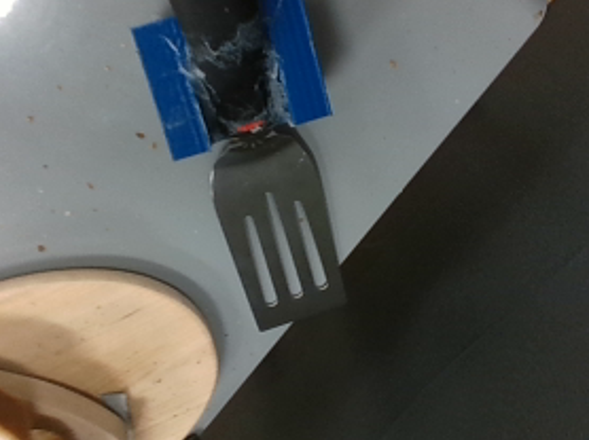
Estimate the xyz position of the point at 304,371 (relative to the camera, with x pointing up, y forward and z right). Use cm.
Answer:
(-11.9, 51.3, 0.8)

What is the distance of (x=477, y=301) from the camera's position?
413mm

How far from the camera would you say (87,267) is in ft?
0.84

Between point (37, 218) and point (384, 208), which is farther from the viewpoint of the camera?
point (384, 208)

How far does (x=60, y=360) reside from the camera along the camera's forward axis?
0.846 ft

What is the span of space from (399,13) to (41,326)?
17.7 cm

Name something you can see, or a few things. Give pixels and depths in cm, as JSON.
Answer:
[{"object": "board", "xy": [73, 347], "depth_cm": 25.6}, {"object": "metal spatula", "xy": [274, 221], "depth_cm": 26.5}]

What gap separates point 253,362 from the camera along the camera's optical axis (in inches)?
11.92

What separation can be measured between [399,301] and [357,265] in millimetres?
65

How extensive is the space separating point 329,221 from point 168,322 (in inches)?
3.04

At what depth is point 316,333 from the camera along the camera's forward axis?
1.714 ft

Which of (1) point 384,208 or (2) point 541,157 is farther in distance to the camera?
(2) point 541,157

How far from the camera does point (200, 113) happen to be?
0.618 ft

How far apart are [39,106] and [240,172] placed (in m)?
0.07

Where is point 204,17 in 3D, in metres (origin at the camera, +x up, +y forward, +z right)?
(0.053, 0.169, -0.023)

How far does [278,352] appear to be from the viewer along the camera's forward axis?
54.9 centimetres

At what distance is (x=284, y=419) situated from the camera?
50.6 centimetres
